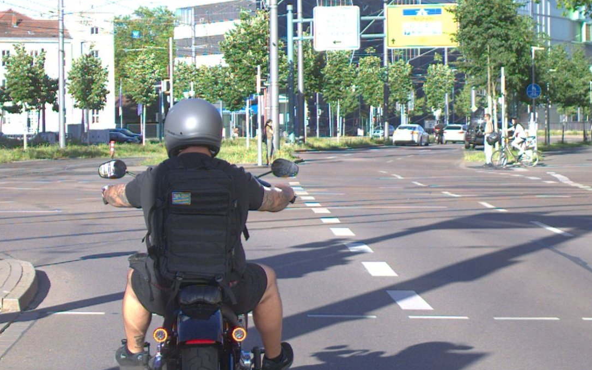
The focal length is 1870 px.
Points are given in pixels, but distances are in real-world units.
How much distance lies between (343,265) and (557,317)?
15.2ft

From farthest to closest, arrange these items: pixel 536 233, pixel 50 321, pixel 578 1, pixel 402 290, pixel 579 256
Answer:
pixel 578 1 > pixel 536 233 > pixel 579 256 > pixel 402 290 > pixel 50 321

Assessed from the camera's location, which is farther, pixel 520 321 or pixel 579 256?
pixel 579 256

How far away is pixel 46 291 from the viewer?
15453mm

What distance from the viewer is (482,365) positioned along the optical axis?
38.5 feet

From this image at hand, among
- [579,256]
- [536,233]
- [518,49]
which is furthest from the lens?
[518,49]

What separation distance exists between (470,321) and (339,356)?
250 centimetres

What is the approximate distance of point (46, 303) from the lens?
14907 millimetres

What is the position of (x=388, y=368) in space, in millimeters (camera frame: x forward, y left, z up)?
(11442, -560, -1114)

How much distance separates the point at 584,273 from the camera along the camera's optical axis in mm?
18207

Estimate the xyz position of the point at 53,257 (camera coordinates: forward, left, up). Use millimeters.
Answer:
(19819, 2586, -762)

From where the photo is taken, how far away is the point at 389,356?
12041 mm

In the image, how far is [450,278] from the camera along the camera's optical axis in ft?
58.5

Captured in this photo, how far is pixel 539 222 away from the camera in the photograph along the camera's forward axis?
2665 cm

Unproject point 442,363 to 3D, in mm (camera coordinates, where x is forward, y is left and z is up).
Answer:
(11748, -915, -1108)

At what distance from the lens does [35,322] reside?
44.8ft

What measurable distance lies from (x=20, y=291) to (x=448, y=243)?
8.46 meters

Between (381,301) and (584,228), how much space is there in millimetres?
10248

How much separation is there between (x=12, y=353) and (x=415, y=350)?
262 cm

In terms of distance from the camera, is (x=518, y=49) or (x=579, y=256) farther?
(x=518, y=49)

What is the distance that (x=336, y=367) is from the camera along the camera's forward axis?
11.5 m

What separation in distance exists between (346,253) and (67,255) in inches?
121

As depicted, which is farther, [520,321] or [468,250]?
[468,250]
